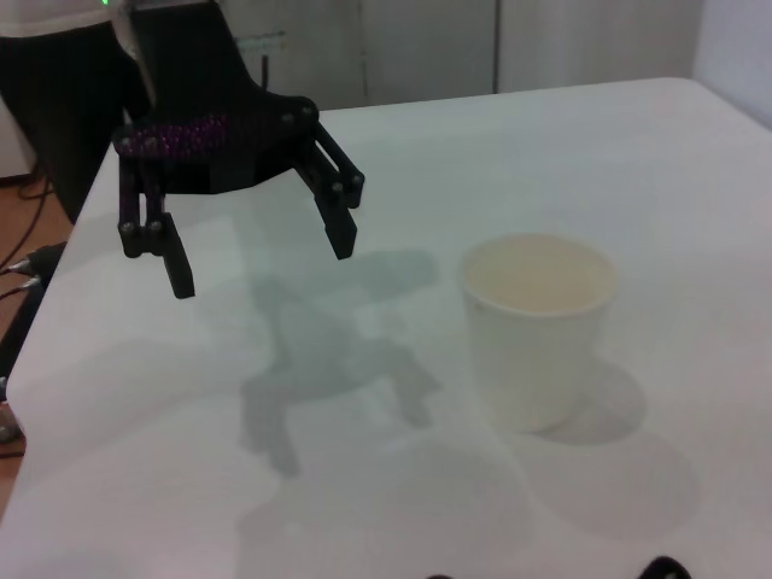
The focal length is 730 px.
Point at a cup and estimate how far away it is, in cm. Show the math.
Position in the image: (539, 290)
Endpoints: (539, 234), (539, 430)
Size in pixels = 430 - 234 = 196 px
Real size ≈ 9.9 cm
Distance = focal length × real size / size in pixels = 730 × 9.9 / 196 = 36.9 cm
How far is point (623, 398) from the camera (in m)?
0.397
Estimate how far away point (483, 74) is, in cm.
169.7
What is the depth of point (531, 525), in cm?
33.1
